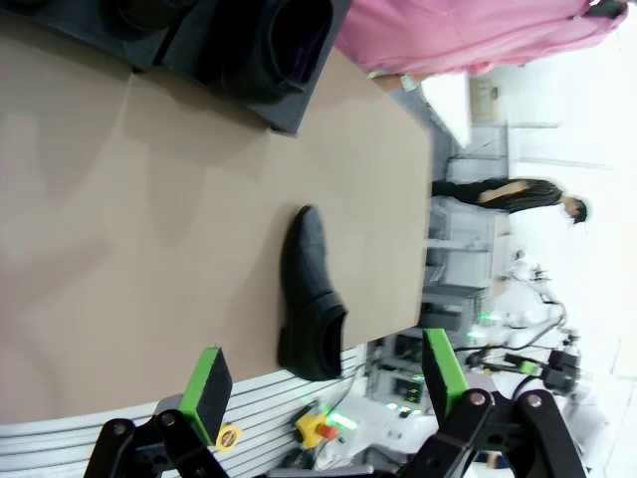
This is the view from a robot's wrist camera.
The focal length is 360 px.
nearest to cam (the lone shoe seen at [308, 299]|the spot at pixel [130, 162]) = The spot at pixel [130, 162]
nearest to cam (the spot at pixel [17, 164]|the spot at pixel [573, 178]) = The spot at pixel [17, 164]
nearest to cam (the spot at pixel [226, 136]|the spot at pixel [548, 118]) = The spot at pixel [226, 136]
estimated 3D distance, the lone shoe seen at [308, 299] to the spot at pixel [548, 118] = 433 cm
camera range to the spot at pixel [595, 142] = 316 cm
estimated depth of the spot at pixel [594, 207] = 316 cm
